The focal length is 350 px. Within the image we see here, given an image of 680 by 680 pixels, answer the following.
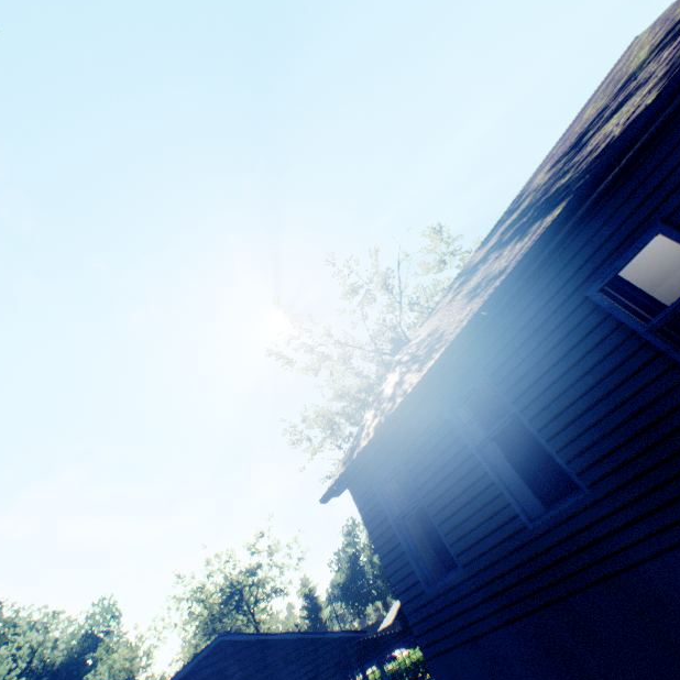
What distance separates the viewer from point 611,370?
14.1 feet

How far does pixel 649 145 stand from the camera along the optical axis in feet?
13.5

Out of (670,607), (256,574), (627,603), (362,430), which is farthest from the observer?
(256,574)

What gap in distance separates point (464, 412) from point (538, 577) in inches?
316

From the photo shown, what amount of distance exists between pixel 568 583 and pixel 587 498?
45.2 inches

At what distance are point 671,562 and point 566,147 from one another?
7746 mm

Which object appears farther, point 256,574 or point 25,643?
point 25,643

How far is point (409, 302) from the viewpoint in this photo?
22947 mm

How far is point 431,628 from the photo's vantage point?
6.09 meters

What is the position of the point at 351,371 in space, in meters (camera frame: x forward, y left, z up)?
(24.89, -0.85, -2.22)

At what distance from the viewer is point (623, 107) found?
503cm

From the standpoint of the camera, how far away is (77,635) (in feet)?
257

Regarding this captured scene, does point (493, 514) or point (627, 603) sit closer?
point (627, 603)

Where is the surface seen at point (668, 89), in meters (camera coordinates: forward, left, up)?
(3.69, -3.44, 2.62)

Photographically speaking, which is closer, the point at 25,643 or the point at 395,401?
the point at 395,401

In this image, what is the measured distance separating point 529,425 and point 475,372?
3.63 feet

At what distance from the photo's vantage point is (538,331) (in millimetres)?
4982

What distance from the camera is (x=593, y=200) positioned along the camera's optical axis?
440 centimetres

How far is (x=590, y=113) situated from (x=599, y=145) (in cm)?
385

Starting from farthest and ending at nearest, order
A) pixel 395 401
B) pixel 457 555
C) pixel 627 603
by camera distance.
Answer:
pixel 395 401 > pixel 457 555 > pixel 627 603

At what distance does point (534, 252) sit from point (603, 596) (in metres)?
4.30

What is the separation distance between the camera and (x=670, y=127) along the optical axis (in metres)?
3.99

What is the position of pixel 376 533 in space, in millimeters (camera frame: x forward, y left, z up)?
(7278, -771, -3994)
